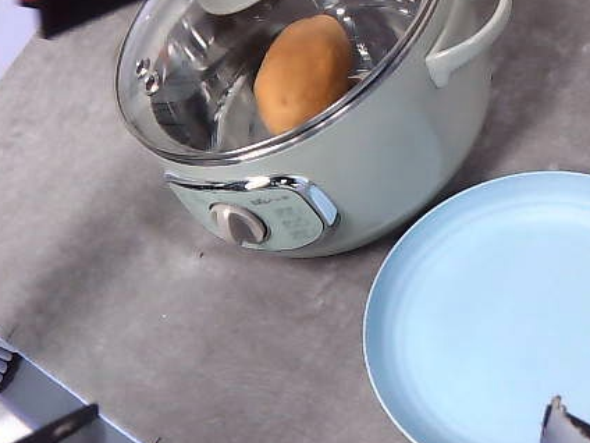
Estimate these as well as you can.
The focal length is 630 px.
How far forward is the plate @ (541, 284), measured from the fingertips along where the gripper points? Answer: around 255 mm
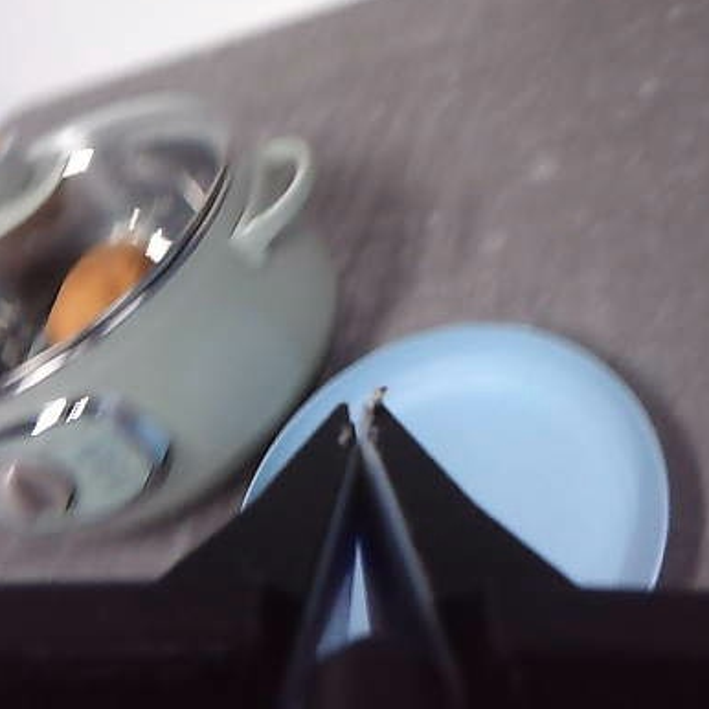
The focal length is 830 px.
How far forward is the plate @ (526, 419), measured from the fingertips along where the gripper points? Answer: around 222 mm
